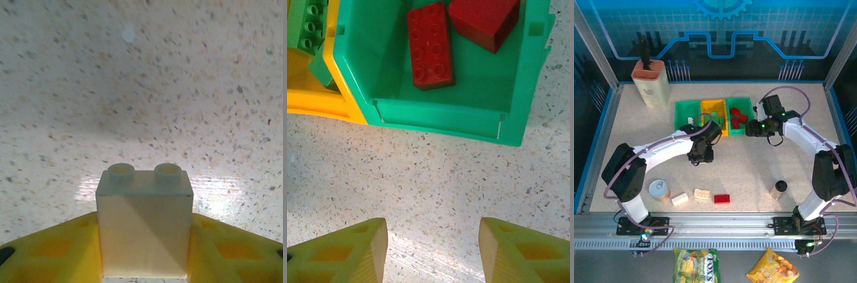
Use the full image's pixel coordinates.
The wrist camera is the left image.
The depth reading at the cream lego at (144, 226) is three inches.
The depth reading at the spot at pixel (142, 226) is three inches.
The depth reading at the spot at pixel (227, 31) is five inches.
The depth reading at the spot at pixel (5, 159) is six inches.
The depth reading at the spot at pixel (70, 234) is three inches.
